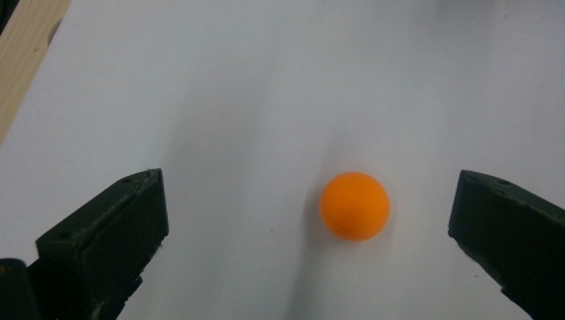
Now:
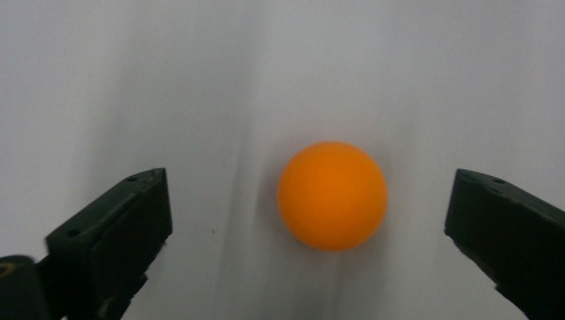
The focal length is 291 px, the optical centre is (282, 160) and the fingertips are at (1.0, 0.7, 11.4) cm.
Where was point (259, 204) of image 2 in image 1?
[304, 213]
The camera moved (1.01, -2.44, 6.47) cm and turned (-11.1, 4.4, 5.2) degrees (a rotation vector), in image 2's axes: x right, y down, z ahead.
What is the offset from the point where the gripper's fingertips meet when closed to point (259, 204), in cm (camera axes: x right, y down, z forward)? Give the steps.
Match in image 1: (304, 213)
Lens distortion: small
Without the rotation = (304, 213) rotated by (11.1, -4.4, -5.2) degrees = (283, 155)
Shift in y = 155 − 204 = -49 px
Pixels from centre = 155 − 160 = -5 px
Depth = (focal length × move down − pixels from centre × move ahead) ÷ shift = (291 × (-2.44) − (-5) × 6.47) ÷ (-49) = (-710.04 − (-32.35)) ÷ (-49) = -677.69 ÷ (-49) = 13.8 cm
Right of the camera = (x − centre x) × depth ÷ focal length = (259 − 282) × 13.8 ÷ 291 = -1.1 cm
Down from the camera = (y − centre y) × depth ÷ focal length = (204 − 160) × 13.8 ÷ 291 = 2.1 cm
Offset = (right, down, depth) − fingertips = (-1.1, 2.1, 13.8) − (1.0, 0.7, 11.4) = (-2.1, 1.4, 2.4) cm
Between the fingers? no
